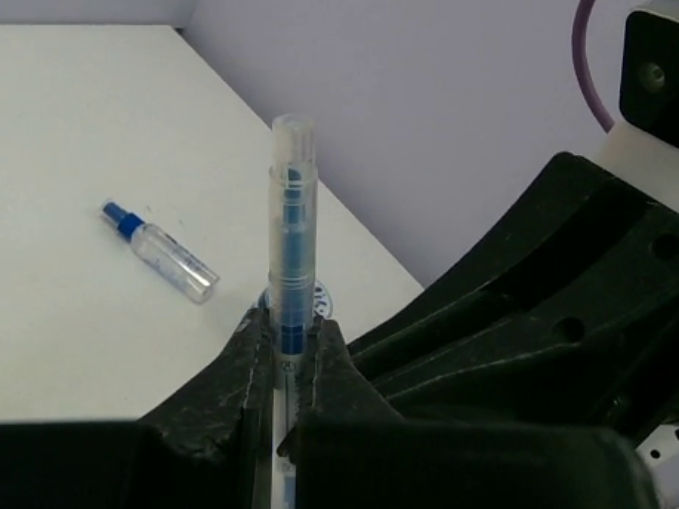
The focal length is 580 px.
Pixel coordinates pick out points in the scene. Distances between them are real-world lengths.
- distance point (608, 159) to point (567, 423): 8.6 centimeters
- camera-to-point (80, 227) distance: 53.3 centimeters
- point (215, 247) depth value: 61.9 centimeters
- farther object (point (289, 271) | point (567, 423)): point (567, 423)
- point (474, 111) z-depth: 73.8 centimeters
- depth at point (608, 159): 19.1 centimeters
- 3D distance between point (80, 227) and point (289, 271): 46.9 centimeters
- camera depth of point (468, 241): 79.5 centimeters
